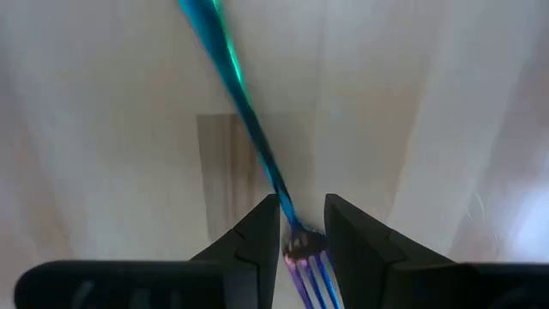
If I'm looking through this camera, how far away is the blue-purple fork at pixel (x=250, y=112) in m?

Approximately 0.109 metres.

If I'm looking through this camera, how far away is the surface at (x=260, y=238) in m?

Approximately 0.070 metres.

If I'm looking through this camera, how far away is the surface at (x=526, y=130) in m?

Approximately 0.137 metres.

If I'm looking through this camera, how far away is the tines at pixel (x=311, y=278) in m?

Approximately 0.149 metres.

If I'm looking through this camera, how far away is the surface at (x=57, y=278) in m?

Approximately 0.036 metres.

